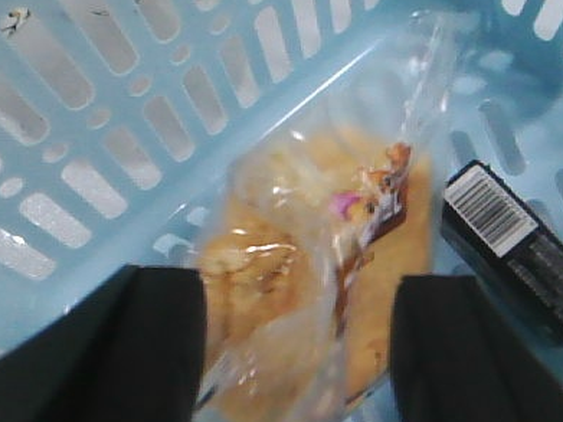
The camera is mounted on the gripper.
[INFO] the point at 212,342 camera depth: 249mm.
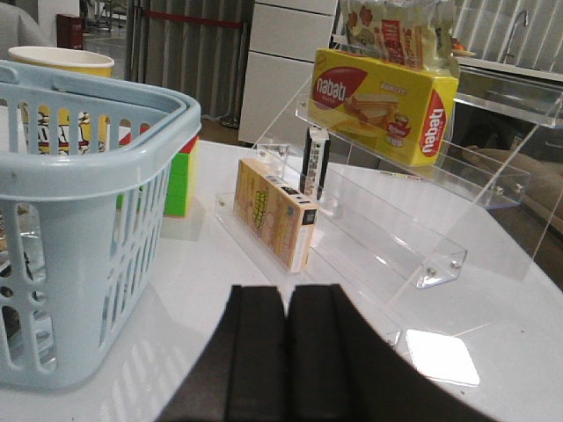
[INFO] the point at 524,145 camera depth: 367mm.
